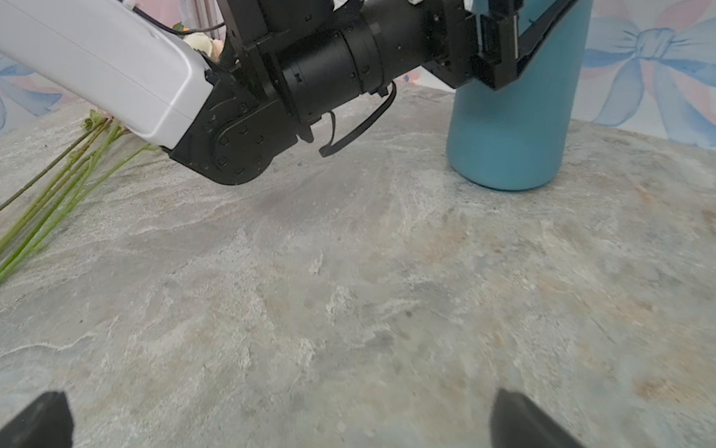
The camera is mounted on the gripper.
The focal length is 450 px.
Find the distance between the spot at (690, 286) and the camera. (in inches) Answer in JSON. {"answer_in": 14.1}
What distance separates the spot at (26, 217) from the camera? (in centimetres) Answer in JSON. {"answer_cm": 40.2}
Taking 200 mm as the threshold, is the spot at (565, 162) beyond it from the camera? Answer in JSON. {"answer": true}
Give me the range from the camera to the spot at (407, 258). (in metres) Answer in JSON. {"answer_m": 0.374}
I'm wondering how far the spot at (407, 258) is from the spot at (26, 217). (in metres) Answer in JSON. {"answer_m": 0.368}
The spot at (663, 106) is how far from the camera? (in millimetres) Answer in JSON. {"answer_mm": 507}
